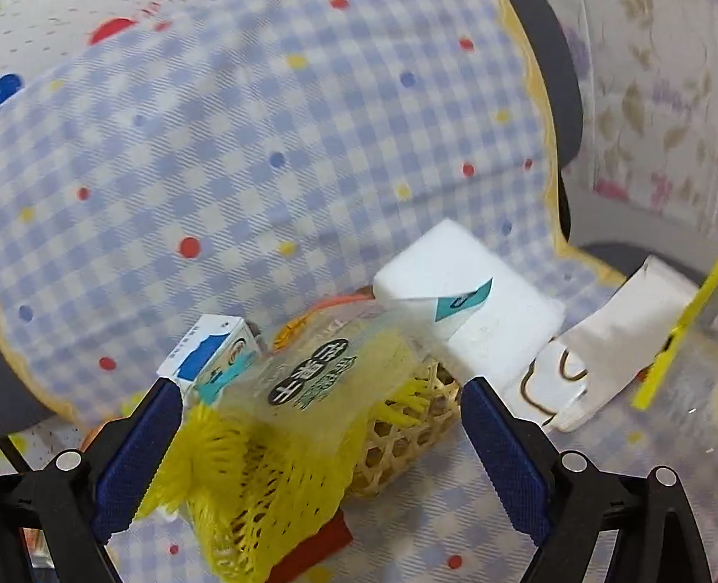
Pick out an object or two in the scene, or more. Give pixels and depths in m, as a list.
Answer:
- basket (401, 445): 0.210 m

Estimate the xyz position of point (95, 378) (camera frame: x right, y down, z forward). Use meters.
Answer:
(-0.229, 0.079, 0.263)

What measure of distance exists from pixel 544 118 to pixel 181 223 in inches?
14.49

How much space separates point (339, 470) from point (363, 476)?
0.048 meters

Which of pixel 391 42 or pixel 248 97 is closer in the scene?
pixel 248 97

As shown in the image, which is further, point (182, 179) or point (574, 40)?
point (574, 40)

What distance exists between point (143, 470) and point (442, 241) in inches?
7.91

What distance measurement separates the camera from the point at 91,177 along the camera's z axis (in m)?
0.208

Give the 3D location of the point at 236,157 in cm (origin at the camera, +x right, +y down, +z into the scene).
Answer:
(-8.7, -9.7, 24.8)

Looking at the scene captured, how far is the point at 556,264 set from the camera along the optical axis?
0.385 metres

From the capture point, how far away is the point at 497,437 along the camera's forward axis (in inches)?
3.48

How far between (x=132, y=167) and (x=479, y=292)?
0.244 meters

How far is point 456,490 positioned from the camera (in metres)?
0.219

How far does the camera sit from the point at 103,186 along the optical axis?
0.700ft

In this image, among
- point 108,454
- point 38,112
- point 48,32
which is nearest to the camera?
point 108,454

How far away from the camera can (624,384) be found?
0.802 ft

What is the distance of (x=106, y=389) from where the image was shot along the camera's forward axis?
0.273 m

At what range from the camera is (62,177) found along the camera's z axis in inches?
7.90
